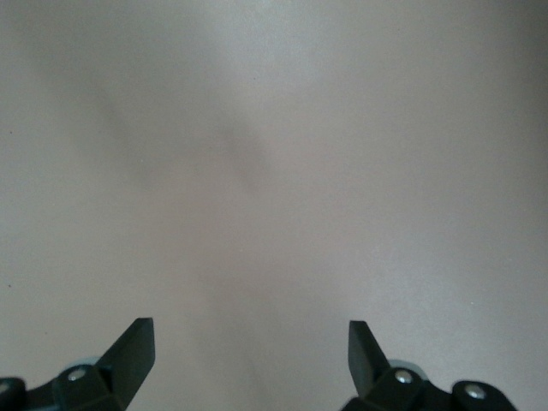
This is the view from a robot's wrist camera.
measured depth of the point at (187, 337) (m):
0.333
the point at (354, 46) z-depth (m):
0.292
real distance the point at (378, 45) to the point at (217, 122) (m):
0.159
